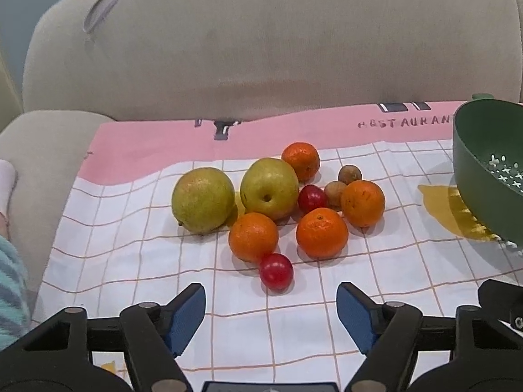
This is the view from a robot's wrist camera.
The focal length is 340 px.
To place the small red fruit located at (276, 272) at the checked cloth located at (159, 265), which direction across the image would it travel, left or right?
Left.

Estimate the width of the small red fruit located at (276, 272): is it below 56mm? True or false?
True.

